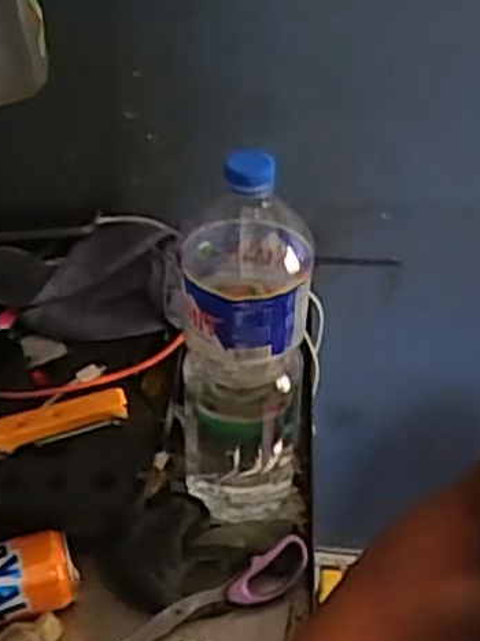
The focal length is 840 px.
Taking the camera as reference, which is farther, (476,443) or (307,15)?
(476,443)

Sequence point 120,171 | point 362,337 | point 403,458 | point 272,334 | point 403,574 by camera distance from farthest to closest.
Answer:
1. point 403,458
2. point 362,337
3. point 120,171
4. point 272,334
5. point 403,574

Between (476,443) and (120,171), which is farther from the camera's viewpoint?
(476,443)

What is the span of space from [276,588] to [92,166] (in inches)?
18.70

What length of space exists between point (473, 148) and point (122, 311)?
397mm

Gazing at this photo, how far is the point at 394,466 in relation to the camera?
3.631ft

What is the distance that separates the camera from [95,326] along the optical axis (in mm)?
724

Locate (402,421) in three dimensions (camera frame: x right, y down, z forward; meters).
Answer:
(0.208, 0.129, 1.071)

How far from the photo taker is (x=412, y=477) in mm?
1114

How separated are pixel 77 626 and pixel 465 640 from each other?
30.8 centimetres

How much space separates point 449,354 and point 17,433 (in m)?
0.56

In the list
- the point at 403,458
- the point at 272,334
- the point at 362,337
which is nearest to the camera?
the point at 272,334

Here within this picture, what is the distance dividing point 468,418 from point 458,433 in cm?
2.5

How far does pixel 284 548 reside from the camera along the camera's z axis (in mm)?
635

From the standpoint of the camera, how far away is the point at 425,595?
0.42m

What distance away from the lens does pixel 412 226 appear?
90.1cm

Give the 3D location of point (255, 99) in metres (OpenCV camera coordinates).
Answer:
(0.015, -0.214, 0.825)

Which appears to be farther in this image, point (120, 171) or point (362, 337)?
point (362, 337)

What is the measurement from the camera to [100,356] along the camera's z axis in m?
0.71

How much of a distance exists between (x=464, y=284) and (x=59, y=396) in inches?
19.37

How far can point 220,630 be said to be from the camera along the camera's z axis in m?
0.61

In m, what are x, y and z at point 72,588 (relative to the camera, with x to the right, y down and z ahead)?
(-0.122, 0.195, 0.602)

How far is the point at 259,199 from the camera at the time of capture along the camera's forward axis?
515mm
